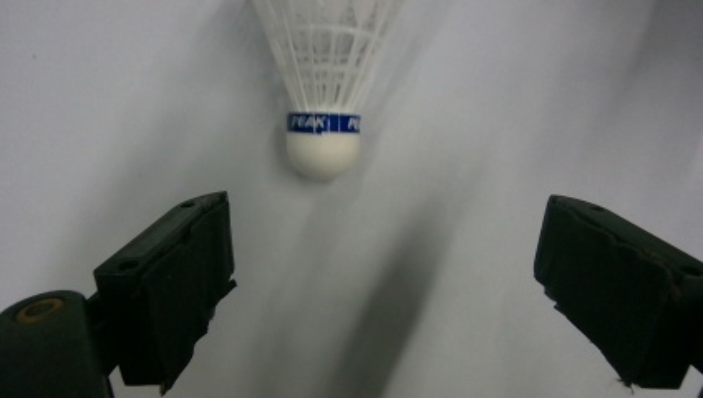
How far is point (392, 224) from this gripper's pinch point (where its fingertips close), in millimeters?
28

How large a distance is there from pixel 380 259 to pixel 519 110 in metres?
0.085

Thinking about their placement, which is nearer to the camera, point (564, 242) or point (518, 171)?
point (564, 242)

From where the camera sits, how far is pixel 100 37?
0.140 metres

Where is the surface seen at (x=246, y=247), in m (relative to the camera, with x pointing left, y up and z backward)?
(0.039, -0.019, -0.135)

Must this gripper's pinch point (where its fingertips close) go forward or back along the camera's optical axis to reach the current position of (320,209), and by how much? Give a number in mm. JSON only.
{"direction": "forward", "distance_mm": 26}

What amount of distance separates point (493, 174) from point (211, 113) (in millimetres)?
115

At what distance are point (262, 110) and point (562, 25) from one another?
134mm

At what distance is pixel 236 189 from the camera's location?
13.7 cm

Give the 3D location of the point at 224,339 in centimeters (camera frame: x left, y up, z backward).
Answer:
(4.6, -5.1, -13.0)

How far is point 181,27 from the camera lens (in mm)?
143

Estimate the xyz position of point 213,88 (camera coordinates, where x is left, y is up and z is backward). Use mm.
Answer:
(54, 43, -141)

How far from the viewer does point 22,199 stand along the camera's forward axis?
13.1cm

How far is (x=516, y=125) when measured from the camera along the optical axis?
14.8cm

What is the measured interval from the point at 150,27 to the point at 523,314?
186mm

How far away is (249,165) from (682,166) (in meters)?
0.180

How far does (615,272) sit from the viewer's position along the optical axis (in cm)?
7.1

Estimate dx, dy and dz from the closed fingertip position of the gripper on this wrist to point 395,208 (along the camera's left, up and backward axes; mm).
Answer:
(-7, 3, -28)

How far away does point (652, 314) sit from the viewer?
0.063m

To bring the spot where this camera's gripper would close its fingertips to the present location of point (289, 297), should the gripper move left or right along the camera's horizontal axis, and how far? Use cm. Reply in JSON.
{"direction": "left", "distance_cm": 3.3}

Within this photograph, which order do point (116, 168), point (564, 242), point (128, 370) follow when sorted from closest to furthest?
point (128, 370), point (564, 242), point (116, 168)

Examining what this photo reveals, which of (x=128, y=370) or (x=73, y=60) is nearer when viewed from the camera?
(x=128, y=370)

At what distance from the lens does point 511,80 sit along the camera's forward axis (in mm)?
150

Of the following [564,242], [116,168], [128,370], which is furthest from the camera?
[116,168]

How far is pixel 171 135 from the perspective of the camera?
0.137 meters

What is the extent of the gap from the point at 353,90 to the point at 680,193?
0.476 ft
